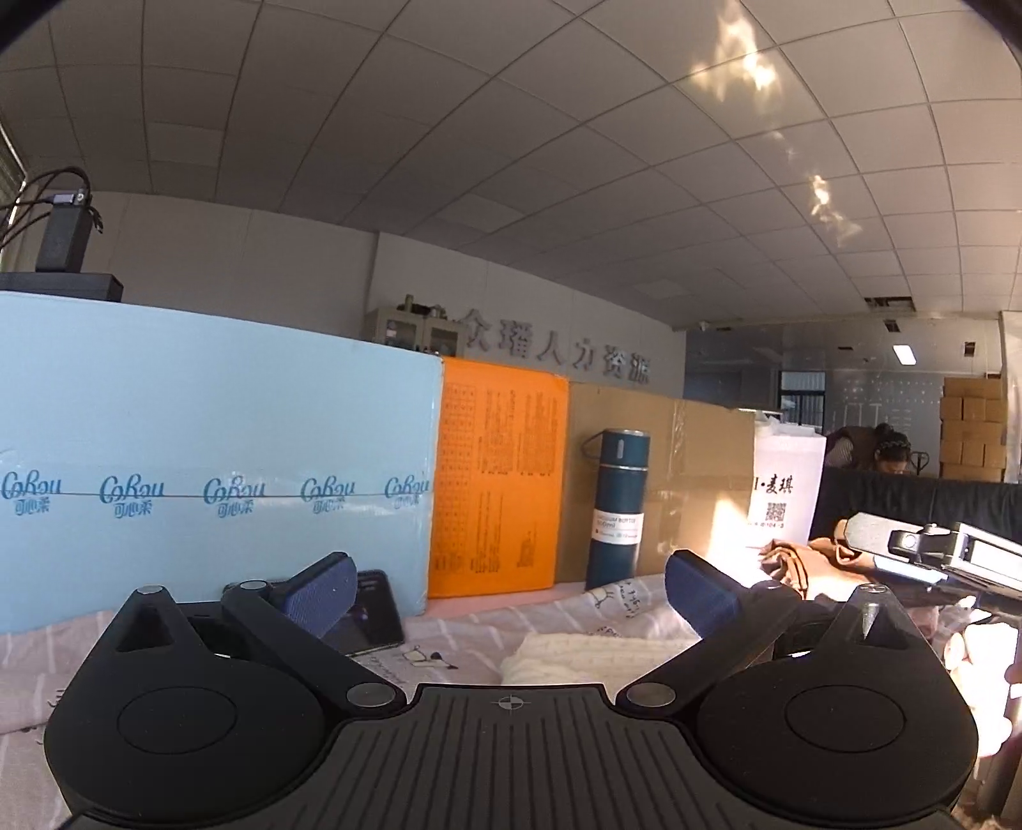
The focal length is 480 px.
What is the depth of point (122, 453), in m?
0.257
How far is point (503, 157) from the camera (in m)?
2.627
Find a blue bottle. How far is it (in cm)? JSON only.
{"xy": [617, 508], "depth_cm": 58.2}
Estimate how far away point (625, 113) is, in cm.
203.4
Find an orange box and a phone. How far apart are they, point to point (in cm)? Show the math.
Orange box: pixel (502, 486), depth ≈ 58.0 cm
Phone: pixel (368, 613), depth ≈ 39.6 cm
Offset in the image plane ≈ 15.4 cm
Depth offset = 58.0 − 39.6 = 18.4 cm
Distance = √(offset in the image plane² + depth offset²) = √(15.4² + 18.4²) = 24.0 cm
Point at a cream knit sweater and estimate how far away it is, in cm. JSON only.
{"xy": [575, 658], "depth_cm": 34.1}
